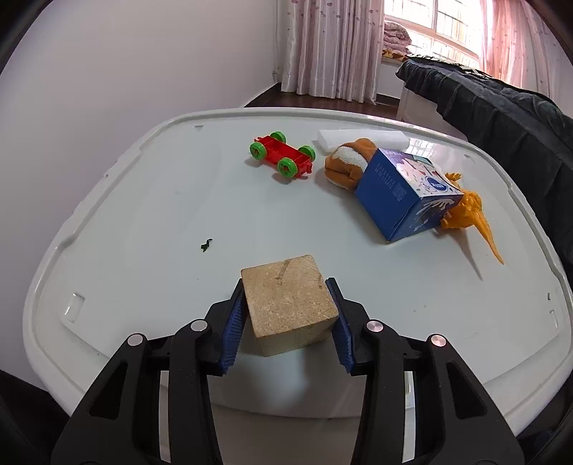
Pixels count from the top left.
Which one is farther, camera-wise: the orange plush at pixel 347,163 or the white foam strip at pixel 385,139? the white foam strip
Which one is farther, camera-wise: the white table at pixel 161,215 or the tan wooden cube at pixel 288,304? the white table
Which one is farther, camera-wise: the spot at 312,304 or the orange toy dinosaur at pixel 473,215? the orange toy dinosaur at pixel 473,215
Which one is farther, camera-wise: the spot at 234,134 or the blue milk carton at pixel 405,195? the spot at 234,134
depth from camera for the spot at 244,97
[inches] roughly 44.3 in
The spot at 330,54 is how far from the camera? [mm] roughly 1299 mm
